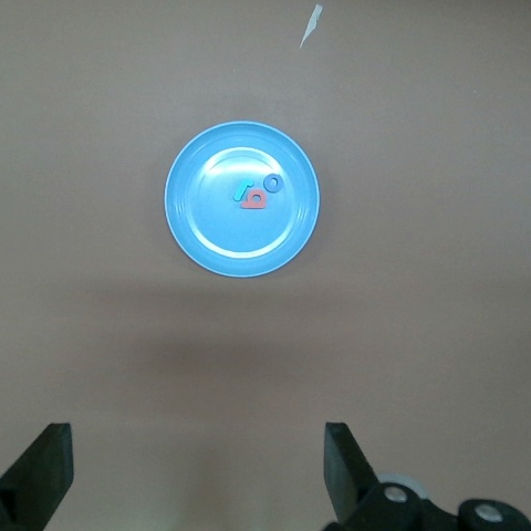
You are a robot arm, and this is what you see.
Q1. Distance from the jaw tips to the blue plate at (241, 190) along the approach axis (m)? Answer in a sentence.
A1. The forward offset of the blue plate at (241, 190) from the gripper's fingertips along the tool axis is 0.413 m.

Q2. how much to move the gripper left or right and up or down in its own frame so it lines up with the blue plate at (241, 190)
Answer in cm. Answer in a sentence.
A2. The sideways and vertical offset from the gripper's axis to the blue plate at (241, 190) is 2.9 cm to the right and 13.1 cm up.

